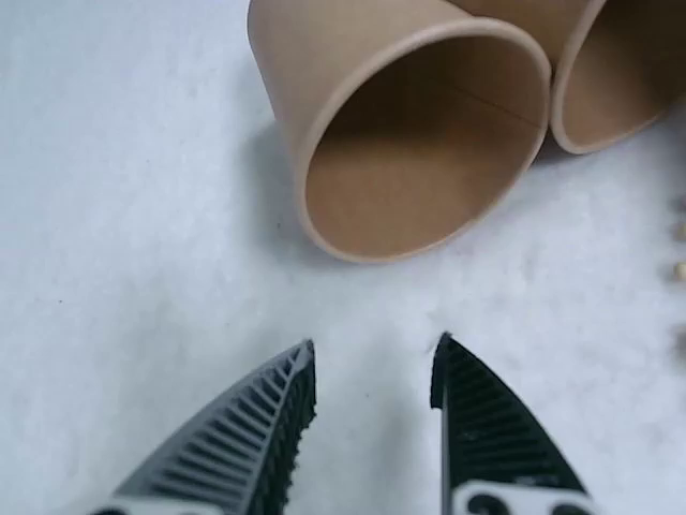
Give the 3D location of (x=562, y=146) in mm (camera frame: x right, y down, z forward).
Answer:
(66, -34, 146)

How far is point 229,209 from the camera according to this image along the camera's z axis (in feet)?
0.612

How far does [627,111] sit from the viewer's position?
157mm

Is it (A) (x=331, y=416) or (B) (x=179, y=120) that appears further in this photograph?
(B) (x=179, y=120)

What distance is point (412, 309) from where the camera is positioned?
0.504ft

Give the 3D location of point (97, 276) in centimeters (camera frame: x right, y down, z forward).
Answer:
(-9.8, 0.7, 19.4)

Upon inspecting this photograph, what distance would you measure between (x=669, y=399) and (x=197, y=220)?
16.3 cm

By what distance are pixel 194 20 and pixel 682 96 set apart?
0.203 meters

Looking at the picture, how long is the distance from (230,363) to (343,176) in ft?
0.249

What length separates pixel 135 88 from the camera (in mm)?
227

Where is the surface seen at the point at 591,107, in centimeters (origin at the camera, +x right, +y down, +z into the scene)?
(8.1, -4.9, 15.9)

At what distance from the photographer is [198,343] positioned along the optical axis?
0.559 ft

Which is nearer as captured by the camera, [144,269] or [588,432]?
[588,432]

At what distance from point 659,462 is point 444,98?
126 millimetres

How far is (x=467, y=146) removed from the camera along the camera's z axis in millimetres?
163

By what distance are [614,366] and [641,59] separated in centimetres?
10.3

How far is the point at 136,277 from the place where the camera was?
18.8 centimetres

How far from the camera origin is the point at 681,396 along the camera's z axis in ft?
0.411

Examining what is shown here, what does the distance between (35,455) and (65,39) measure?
0.207 metres

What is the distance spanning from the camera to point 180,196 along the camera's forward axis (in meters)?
0.196

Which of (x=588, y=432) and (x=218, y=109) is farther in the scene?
(x=218, y=109)
